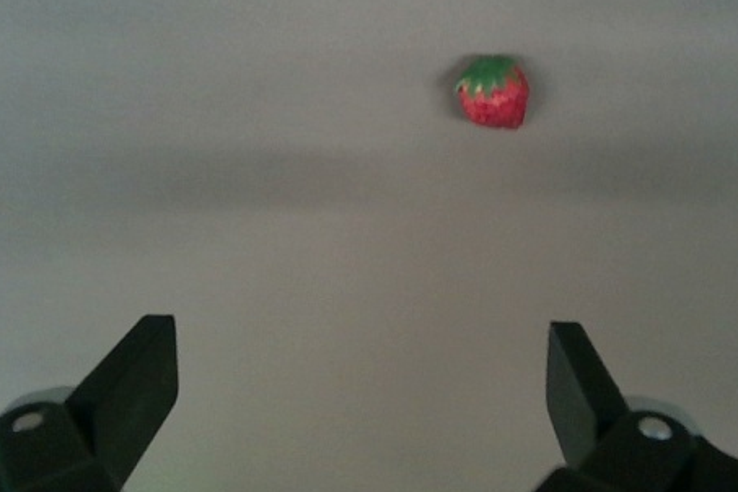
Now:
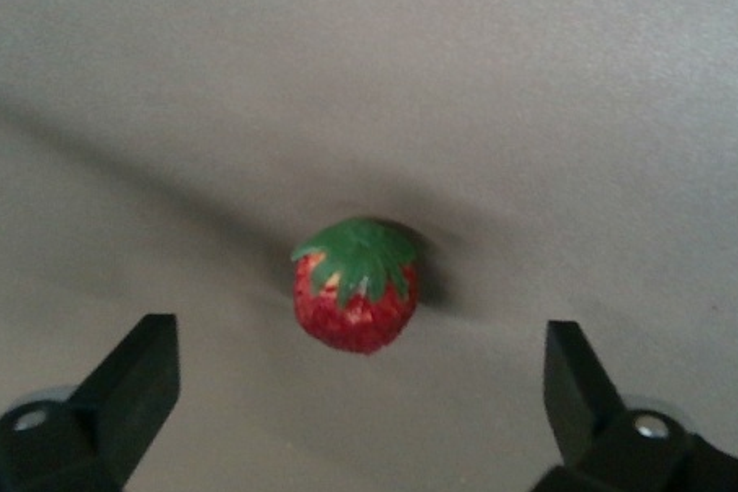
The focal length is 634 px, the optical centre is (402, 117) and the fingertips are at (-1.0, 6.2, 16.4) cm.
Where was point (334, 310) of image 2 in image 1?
[485, 102]
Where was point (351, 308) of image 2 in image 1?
[493, 97]
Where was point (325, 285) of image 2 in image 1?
[476, 93]
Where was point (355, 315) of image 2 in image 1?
[496, 100]
